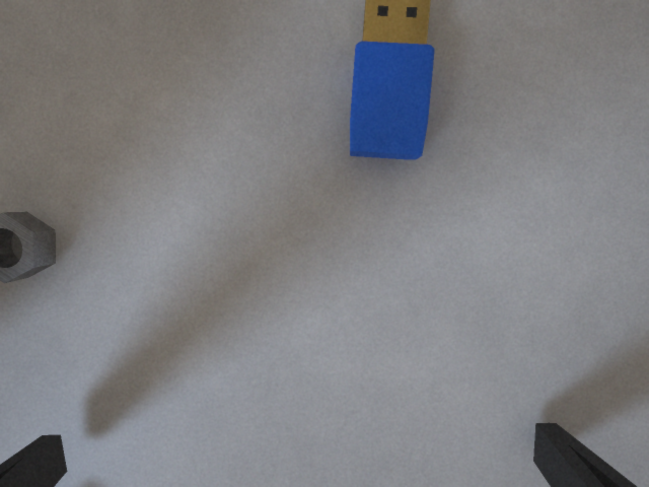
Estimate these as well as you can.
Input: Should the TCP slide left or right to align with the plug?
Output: Right, I think.
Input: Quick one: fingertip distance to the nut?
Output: Estimated at 7.0 cm.
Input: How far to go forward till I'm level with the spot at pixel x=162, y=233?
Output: Approx. 0.9 cm.
